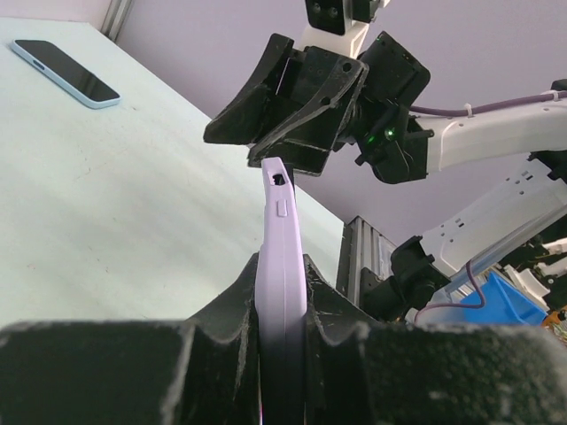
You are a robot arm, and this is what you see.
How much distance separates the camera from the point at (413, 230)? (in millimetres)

877mm.

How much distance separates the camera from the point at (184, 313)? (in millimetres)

378mm.

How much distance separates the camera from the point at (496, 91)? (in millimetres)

704mm.

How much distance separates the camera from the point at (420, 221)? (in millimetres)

862mm.

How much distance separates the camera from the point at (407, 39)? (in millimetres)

691mm.

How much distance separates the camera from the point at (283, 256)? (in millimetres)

101mm.

